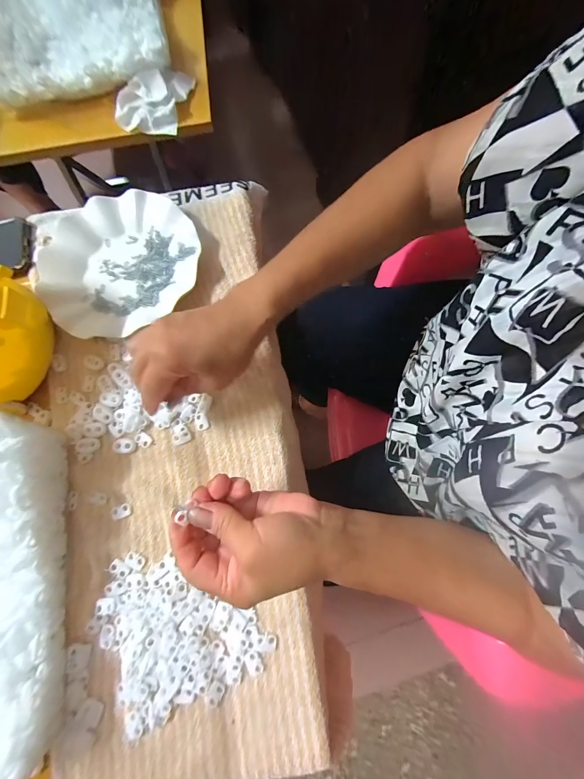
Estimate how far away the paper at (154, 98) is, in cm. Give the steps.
Endpoints: (117, 93), (191, 93)
True size ≈ 10.2 cm
Apparent size = 191 − 117 = 74 px
Focal length ≈ 300 px
Distance = focal length × true size ÷ apparent size = 300 × 10.2 ÷ 74 = 41.4 cm
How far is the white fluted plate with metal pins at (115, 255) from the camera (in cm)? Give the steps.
Endpoints: (32, 264), (198, 264)
True size ≈ 19.2 cm
Apparent size = 198 − 32 = 166 px
Distance = focal length × true size ÷ apparent size = 300 × 19.2 ÷ 166 = 34.7 cm
